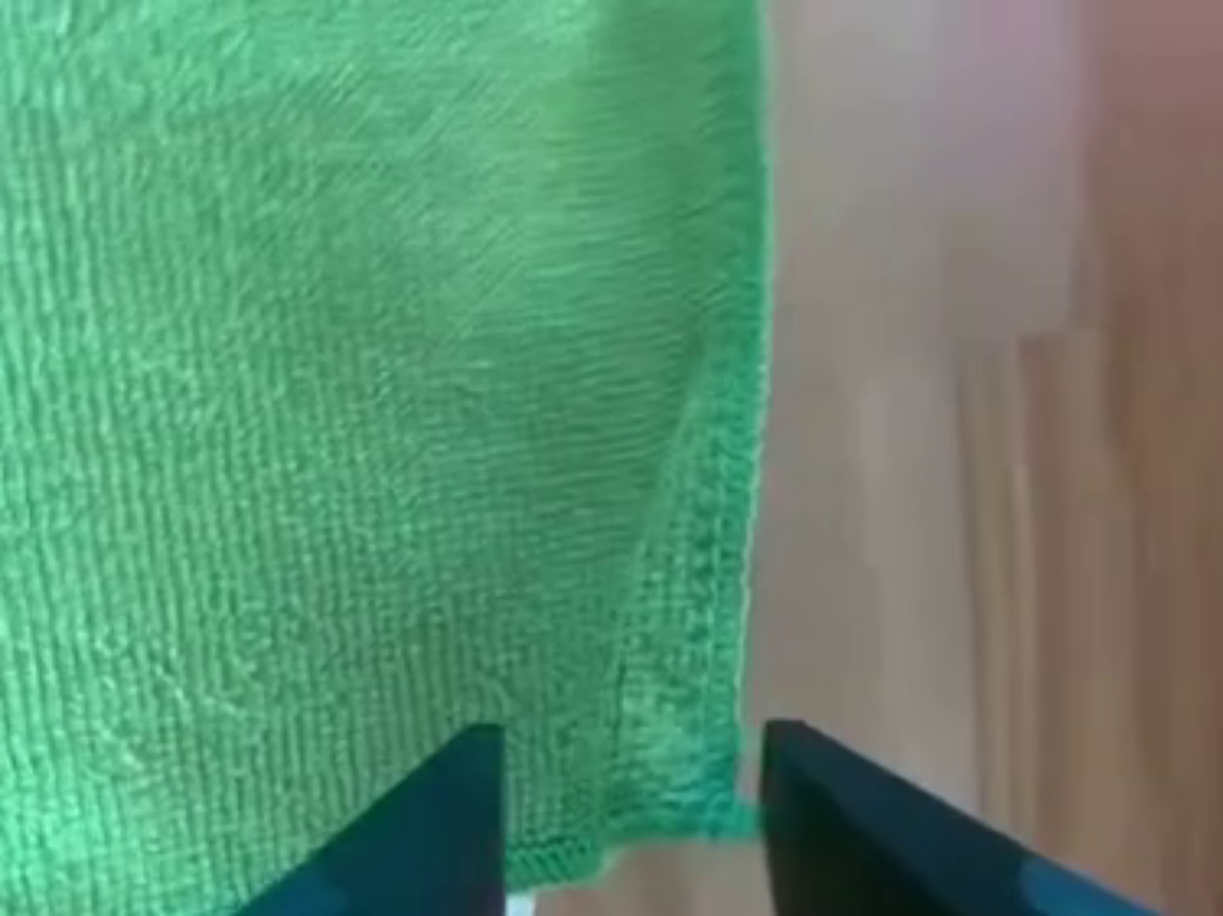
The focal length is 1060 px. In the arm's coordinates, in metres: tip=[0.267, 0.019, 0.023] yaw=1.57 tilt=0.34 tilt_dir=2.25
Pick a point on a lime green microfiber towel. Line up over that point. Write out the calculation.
Lime green microfiber towel: pixel (122, 356)
Where the gripper would land: (558, 698)
Gap right in the image ≈ -0.051 m
Gap up in the image ≈ 0.042 m
Image right, in the arm's axes = (cos(yaw), sin(yaw)) = (cos(1.57), sin(1.57)) = (0.001, 1.000)
Image up, in the arm's axes = (-sin(yaw), cos(yaw)) = (-1.000, 0.001)
Move = gap right × image right + gap up × image up = -0.051 × (0.001, 1.000) + 0.042 × (-1.000, 0.001) = (-0.042, -0.051) m
New position = tip + move = (0.267, 0.019) + (-0.042, -0.051) = (0.225, -0.032) m
Length of the move = √((-0.042)² + (-0.051)²) = 0.066 m
Lined up before the move (within 0.02 m)? 0.066 ≥ 0.02, so no
